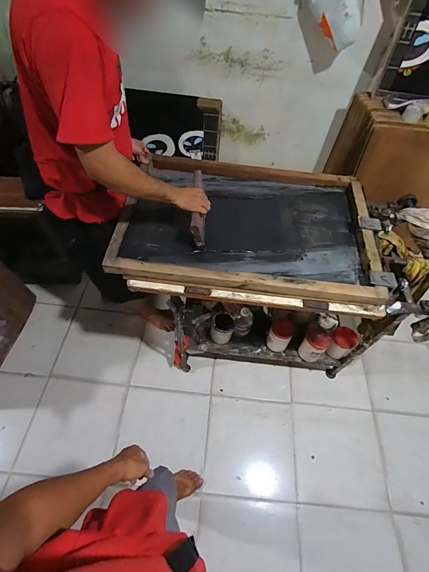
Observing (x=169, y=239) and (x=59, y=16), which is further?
(x=169, y=239)

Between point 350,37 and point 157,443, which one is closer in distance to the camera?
point 157,443

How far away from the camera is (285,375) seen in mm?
1546

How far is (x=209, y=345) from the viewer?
146.2 cm

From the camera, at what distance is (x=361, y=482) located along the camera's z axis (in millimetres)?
1314

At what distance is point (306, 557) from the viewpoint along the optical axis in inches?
46.01

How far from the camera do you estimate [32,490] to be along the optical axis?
39.4cm

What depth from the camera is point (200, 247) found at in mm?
992

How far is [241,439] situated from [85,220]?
3.717 ft

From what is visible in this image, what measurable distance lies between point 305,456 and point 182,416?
0.598m

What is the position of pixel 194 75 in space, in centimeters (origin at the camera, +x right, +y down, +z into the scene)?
(-12.4, -132.1, 186.3)

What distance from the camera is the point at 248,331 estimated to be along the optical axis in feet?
4.697

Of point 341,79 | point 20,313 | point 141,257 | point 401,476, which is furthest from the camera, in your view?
point 341,79

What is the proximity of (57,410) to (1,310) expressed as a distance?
1.855 feet

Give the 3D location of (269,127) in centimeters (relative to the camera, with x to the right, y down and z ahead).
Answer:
(39.1, -112.1, 210.8)

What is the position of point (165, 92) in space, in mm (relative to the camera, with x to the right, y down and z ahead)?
(-315, -1246, 1916)

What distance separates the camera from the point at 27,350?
5.036ft

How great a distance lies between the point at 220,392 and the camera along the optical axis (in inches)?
58.36

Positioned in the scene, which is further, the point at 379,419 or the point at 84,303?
the point at 84,303

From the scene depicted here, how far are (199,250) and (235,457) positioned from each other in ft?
3.137

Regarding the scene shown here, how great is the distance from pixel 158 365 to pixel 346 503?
1034mm

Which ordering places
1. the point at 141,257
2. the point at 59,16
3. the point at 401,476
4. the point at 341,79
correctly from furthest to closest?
1. the point at 341,79
2. the point at 401,476
3. the point at 141,257
4. the point at 59,16

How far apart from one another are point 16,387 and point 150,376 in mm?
658
